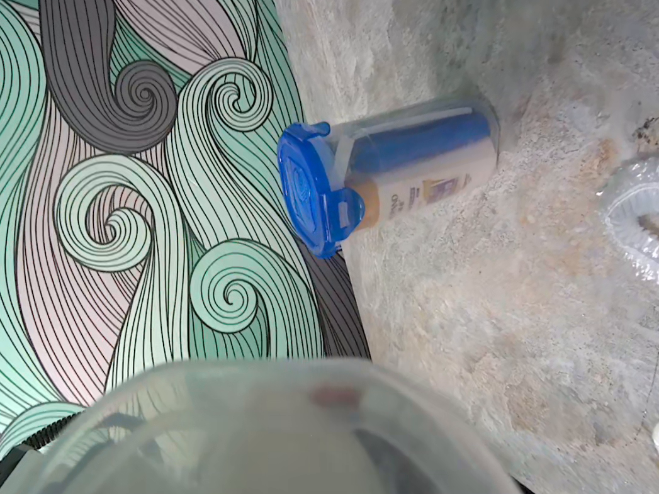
the spot at pixel column 245, row 2 depth (from camera): 66 cm
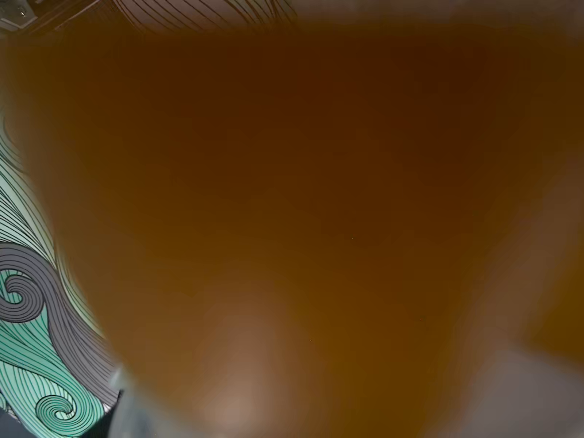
the spot at pixel column 419, row 416 depth (from camera): 8 cm
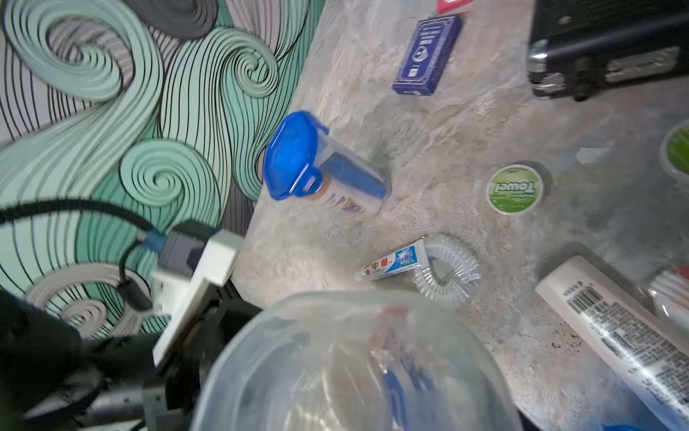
the spot at pixel column 595, row 347 depth (from camera): 17 cm
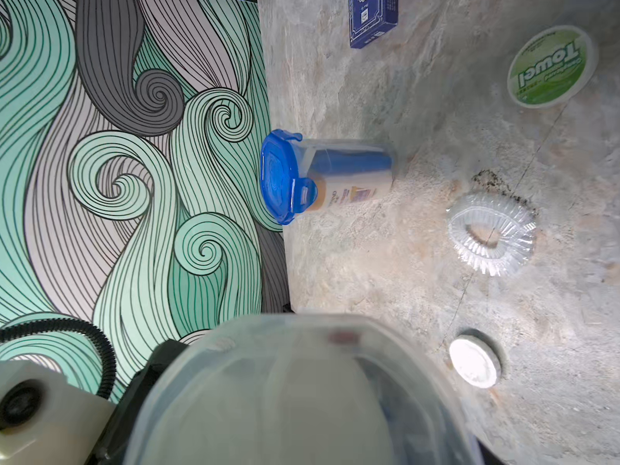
the spot at pixel column 294, row 233 depth (from camera): 59 cm
